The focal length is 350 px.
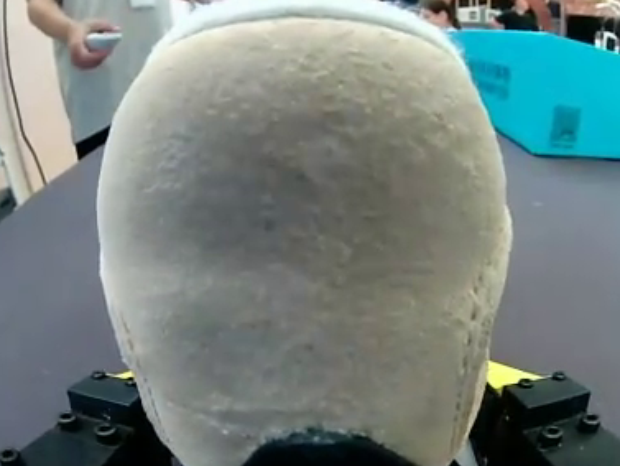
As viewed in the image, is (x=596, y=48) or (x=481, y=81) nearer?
(x=596, y=48)

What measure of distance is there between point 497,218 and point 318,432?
0.043 m

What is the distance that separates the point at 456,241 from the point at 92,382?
93 mm

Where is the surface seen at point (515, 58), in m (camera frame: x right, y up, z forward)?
(0.244, 0.212, 0.325)

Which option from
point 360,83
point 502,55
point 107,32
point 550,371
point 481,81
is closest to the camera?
point 360,83

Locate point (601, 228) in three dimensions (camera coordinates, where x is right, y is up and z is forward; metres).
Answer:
(0.218, 0.004, 0.193)

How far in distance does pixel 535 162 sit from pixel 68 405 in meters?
0.428

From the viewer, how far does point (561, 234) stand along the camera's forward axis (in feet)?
0.632

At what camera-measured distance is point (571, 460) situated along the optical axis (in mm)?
41

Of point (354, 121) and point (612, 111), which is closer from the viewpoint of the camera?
point (354, 121)

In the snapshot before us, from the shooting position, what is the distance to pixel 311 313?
45 millimetres

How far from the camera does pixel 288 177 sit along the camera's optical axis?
42mm

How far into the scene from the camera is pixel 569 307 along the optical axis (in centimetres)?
13.8

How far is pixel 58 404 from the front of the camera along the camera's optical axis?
0.372 ft

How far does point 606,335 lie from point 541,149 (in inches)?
10.77

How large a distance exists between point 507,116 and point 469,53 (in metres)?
0.156

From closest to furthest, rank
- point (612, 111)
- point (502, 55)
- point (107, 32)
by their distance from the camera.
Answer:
1. point (612, 111)
2. point (502, 55)
3. point (107, 32)

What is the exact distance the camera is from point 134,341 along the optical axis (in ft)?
0.167

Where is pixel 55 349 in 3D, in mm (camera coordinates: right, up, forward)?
(-139, -62, 143)

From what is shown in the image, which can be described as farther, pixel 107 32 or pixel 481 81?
pixel 107 32

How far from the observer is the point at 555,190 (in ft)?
0.815

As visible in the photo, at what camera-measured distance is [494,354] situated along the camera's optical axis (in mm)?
125

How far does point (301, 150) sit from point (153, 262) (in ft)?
0.089
